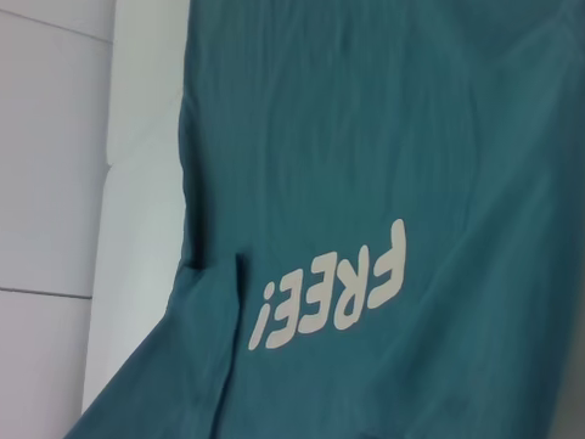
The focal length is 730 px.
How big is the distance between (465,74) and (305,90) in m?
0.180

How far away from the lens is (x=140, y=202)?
0.870m

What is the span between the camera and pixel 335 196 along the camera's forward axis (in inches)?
18.84

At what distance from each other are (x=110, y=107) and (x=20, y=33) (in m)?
0.164

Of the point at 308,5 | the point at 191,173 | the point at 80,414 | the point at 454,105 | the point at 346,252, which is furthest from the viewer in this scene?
the point at 80,414

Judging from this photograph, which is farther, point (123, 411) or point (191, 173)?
point (191, 173)

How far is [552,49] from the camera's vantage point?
327mm

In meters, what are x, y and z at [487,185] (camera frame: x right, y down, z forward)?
(0.091, -0.016, 0.342)

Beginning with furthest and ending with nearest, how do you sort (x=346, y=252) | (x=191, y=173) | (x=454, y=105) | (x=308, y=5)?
(x=191, y=173) → (x=308, y=5) → (x=346, y=252) → (x=454, y=105)

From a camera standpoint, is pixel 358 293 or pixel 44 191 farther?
pixel 44 191

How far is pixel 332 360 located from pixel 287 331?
0.205 feet

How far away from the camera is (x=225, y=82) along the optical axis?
68.9 cm

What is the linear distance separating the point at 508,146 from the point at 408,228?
8.6 cm

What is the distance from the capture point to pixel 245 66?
0.649m

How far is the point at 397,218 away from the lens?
413 millimetres

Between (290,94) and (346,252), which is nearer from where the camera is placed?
(346,252)

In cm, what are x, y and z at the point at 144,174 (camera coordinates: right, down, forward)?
(-17.4, -5.3, 87.7)

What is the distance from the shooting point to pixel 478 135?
0.363 m

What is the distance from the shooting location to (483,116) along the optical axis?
14.28 inches

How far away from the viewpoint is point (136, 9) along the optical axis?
1.024 metres

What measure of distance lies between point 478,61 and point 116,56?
809 millimetres

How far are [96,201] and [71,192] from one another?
0.037 m

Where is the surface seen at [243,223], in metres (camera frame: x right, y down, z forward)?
(-0.039, 0.003, 0.596)
